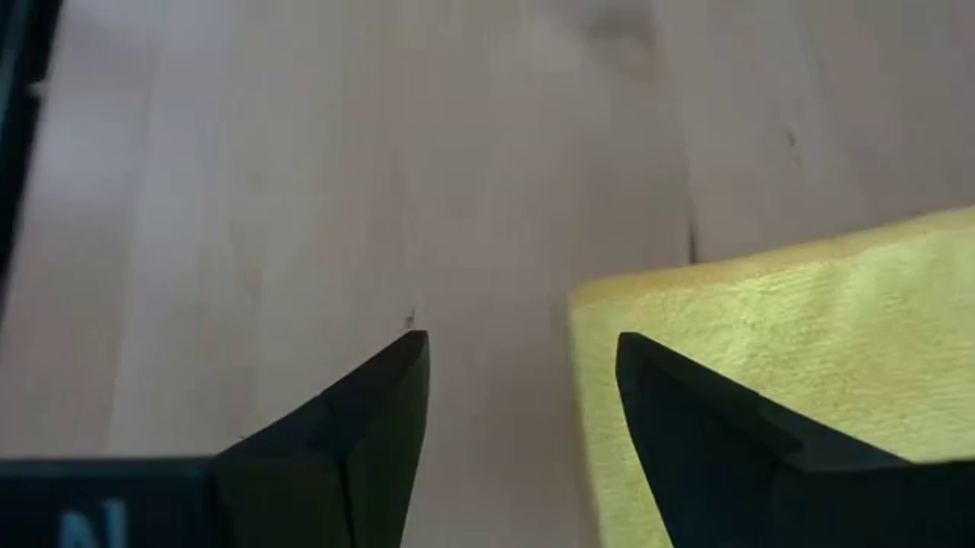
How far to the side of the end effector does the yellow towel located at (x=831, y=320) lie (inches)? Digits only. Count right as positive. +3.5
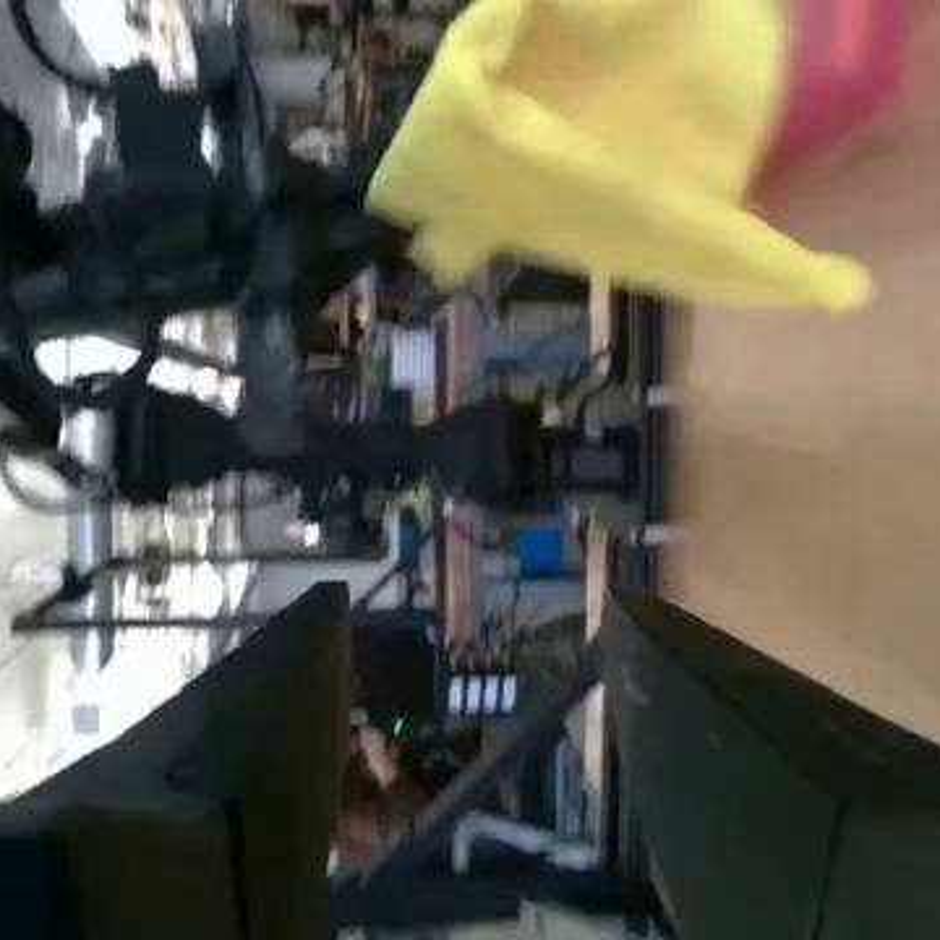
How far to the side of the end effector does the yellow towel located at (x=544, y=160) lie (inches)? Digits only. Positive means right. +1.4
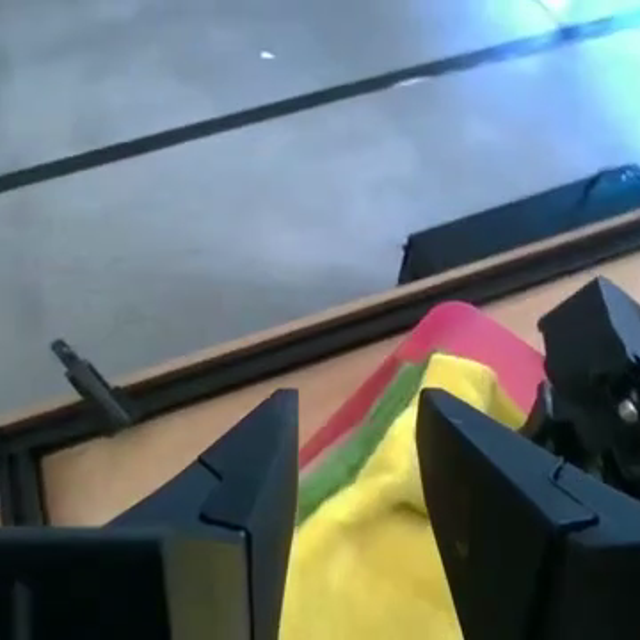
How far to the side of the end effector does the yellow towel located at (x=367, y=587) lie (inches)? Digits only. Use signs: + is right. +0.7
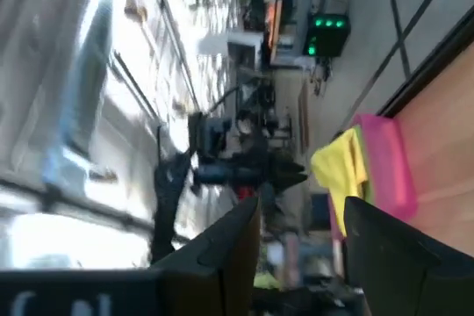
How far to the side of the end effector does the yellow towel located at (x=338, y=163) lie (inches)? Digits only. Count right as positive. +3.8
